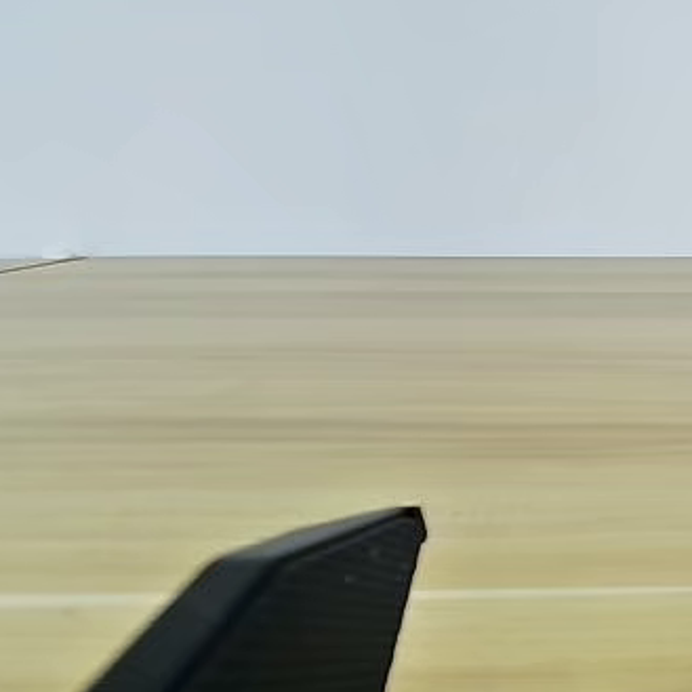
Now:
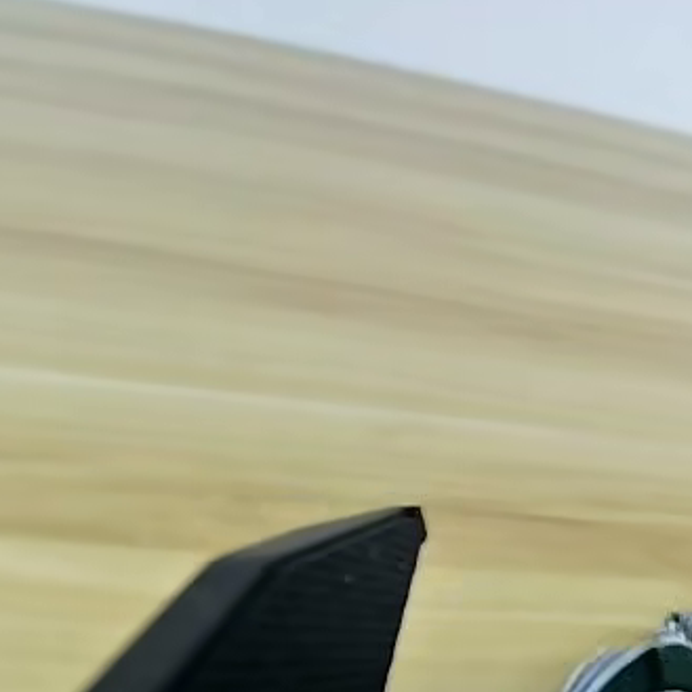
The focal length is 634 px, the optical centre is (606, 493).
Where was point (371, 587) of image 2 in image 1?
on the gripper
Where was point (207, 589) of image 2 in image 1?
on the gripper
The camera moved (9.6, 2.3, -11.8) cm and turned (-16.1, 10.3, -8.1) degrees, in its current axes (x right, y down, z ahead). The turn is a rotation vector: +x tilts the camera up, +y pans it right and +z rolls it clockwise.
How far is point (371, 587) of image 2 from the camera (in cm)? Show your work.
Same point in image 1: it moves with the camera, so can't triangulate
Depth by eye ≈ 8.4 cm
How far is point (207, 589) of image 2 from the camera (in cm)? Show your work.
Same point in image 1: it moves with the camera, so can't triangulate
Depth by eye ≈ 6.1 cm
